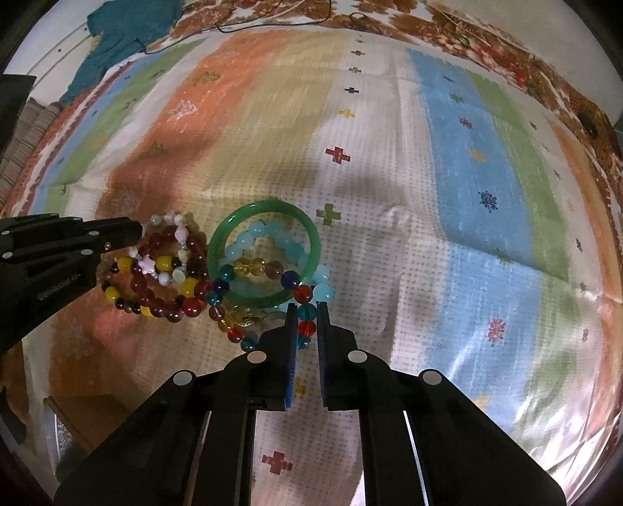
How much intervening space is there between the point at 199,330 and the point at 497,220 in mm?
248

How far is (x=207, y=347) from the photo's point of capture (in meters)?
0.14

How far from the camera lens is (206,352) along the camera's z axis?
13.4 cm

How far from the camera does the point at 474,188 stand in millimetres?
171

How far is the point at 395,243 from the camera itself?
0.490 feet

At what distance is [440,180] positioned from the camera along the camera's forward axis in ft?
0.56

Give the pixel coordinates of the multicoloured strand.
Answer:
[306,311]

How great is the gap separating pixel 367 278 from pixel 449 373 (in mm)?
87

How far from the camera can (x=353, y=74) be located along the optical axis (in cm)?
22.7

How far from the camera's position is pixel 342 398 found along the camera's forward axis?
6.6 cm

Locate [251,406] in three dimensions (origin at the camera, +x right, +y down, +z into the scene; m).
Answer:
(-0.018, 0.047, 0.062)

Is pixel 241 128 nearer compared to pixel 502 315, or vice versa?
pixel 502 315

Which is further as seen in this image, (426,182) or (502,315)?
(426,182)

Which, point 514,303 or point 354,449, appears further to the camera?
point 514,303

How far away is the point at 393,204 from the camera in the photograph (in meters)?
0.15

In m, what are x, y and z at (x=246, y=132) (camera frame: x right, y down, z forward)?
(-0.059, -0.111, 0.192)

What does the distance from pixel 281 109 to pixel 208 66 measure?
0.597 feet

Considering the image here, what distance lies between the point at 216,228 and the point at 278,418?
131 mm
